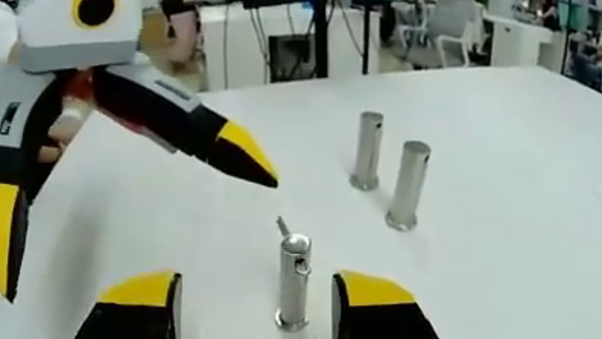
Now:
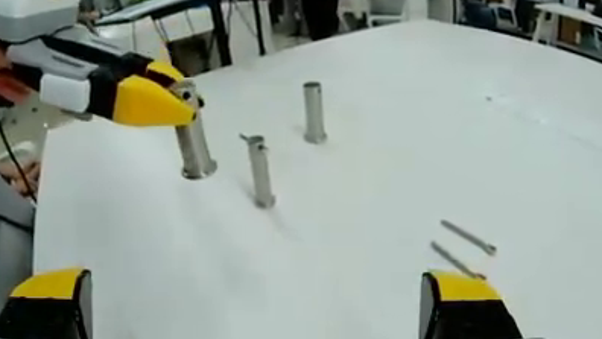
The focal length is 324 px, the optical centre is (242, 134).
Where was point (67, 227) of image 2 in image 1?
[45, 248]
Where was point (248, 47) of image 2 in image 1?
[350, 61]
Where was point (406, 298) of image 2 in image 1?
out of view
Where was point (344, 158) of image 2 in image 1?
[429, 267]
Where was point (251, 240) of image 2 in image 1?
out of view
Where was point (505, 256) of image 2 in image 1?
out of view
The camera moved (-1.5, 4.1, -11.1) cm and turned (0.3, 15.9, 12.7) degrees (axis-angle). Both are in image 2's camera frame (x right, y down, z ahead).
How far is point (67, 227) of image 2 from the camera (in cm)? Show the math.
In image 1: (45, 248)
Lens distortion: too large to triangulate
Depth by eye ≈ 27.7 cm
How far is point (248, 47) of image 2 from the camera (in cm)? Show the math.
In image 1: (350, 61)
Lens distortion: too large to triangulate
Depth by eye ≈ 208.0 cm
